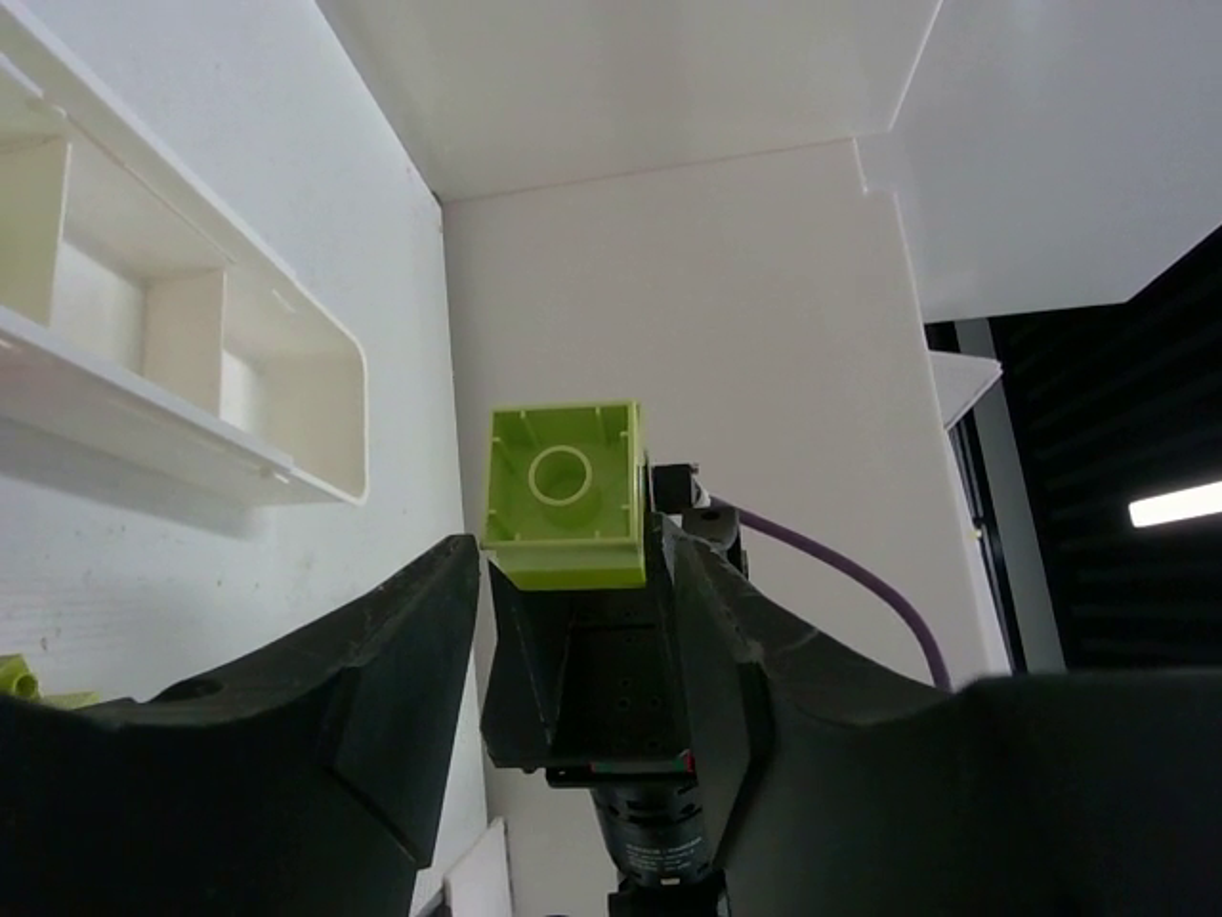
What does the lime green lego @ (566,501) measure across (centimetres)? Probably around 3 centimetres.
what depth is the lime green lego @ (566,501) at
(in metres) Maybe 0.16 metres.
